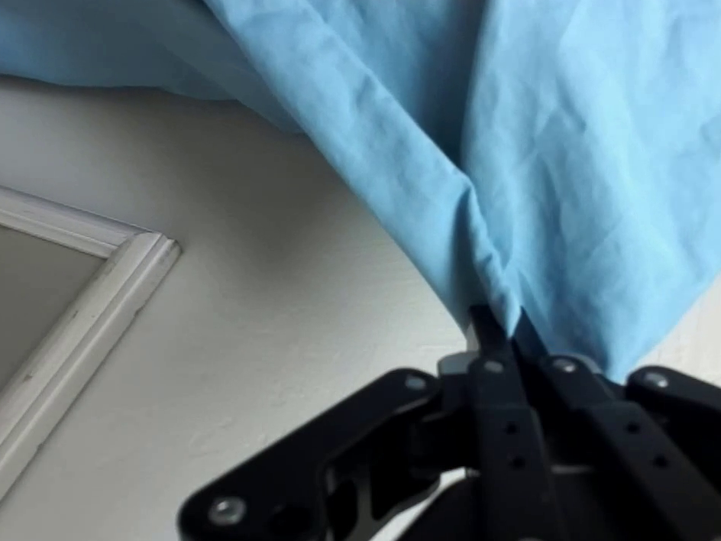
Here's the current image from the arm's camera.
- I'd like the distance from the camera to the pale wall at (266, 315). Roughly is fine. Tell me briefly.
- The estimated depth of the pale wall at (266, 315) from the camera is 34 cm.
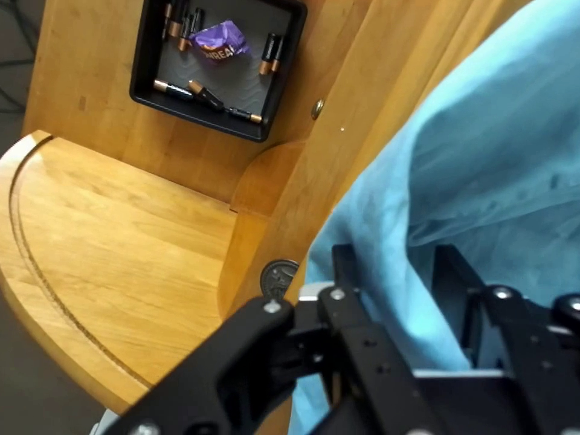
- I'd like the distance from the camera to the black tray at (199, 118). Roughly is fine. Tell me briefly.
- The estimated depth of the black tray at (199, 118) from the camera is 57 cm.
